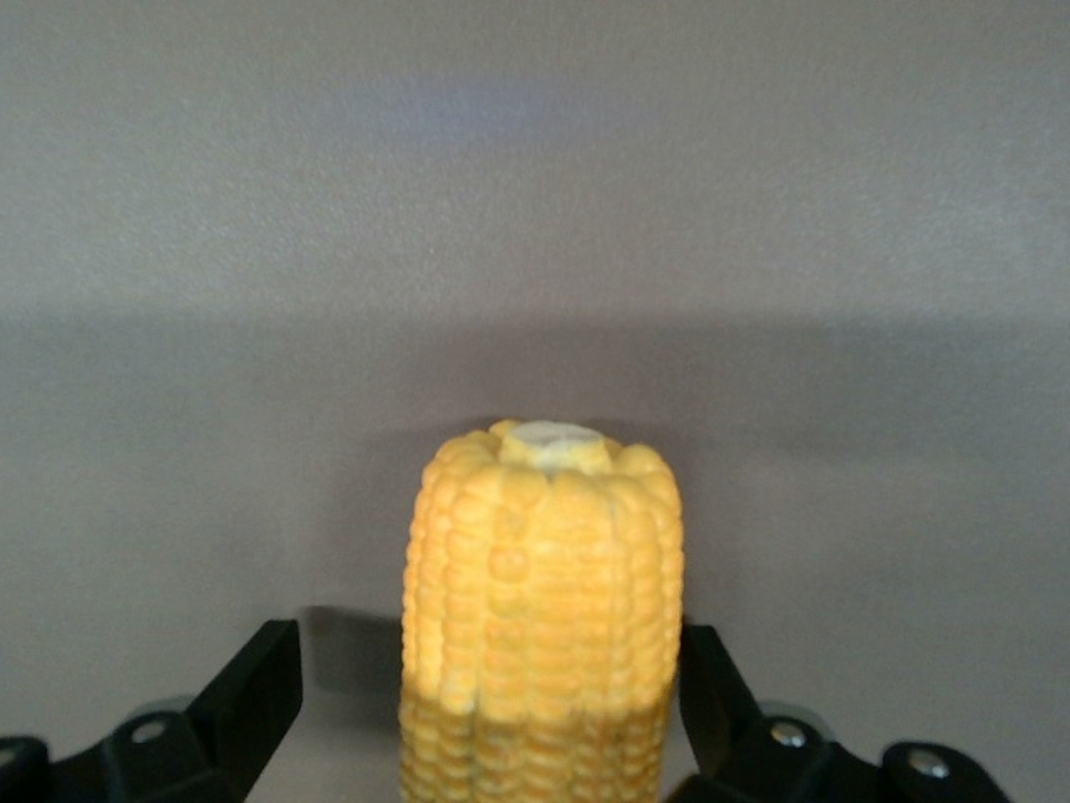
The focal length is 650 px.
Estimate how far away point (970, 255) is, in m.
0.133
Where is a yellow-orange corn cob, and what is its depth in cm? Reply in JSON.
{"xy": [545, 621], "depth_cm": 10.1}
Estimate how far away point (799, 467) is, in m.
0.141
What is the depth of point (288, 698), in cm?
14.2
